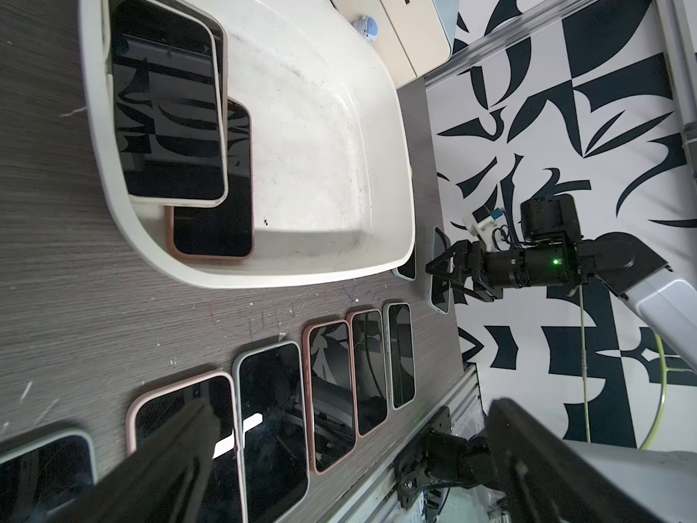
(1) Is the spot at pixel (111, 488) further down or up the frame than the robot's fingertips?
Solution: down
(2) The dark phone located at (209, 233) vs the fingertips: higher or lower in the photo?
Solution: higher
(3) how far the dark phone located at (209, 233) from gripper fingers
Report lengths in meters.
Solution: 0.211 m
